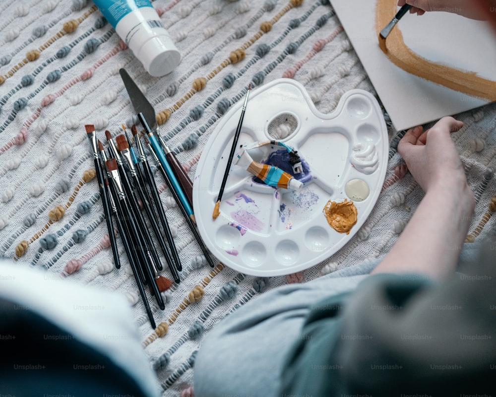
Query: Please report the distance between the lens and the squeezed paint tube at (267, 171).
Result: 71.0 centimetres
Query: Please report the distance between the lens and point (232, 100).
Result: 75.8 centimetres
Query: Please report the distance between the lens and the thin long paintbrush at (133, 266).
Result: 70.2 centimetres
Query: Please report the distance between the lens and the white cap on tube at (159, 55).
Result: 73.4 centimetres
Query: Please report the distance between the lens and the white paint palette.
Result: 72.4 centimetres
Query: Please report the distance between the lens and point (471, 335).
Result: 52.3 centimetres
